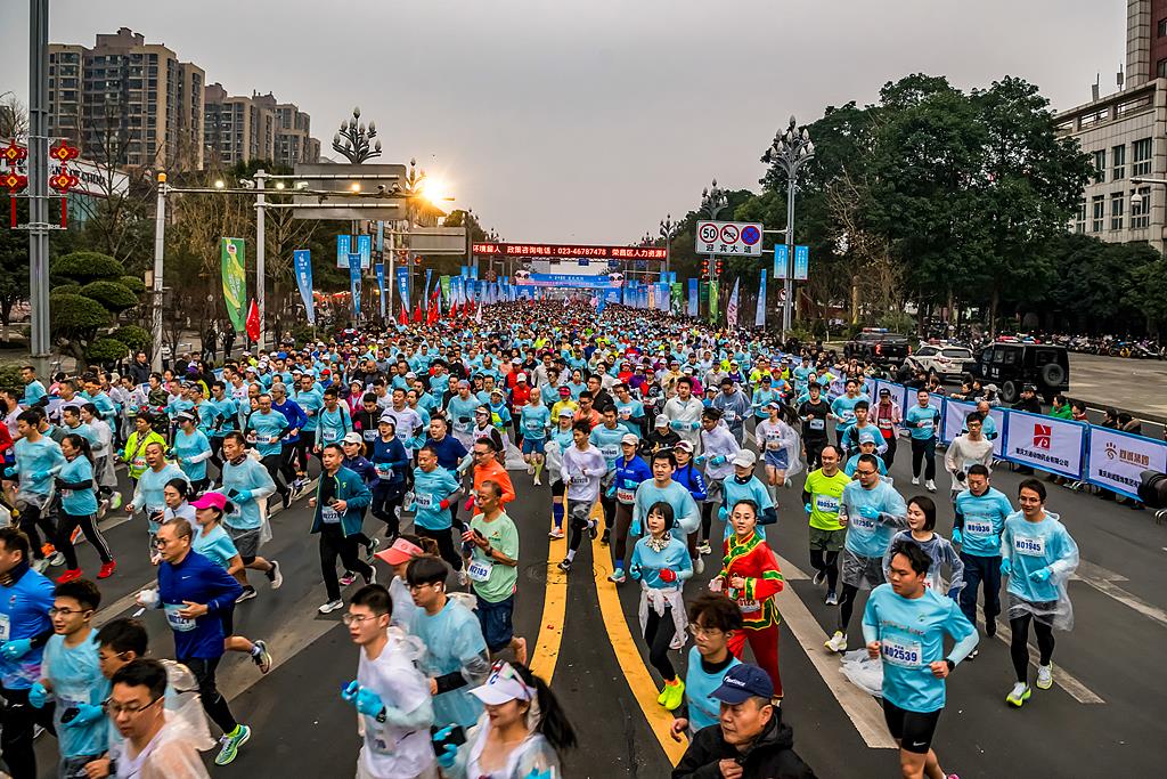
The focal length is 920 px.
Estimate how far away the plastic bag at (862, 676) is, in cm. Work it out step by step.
Opposite edges: (864, 649), (864, 691)
Physical size ≈ 23.9 cm
Size in the image = 691 - 649 = 42 px
Depth = focal length * physical size / size in the image = 920 * 23.9 / 42 = 523.5 cm
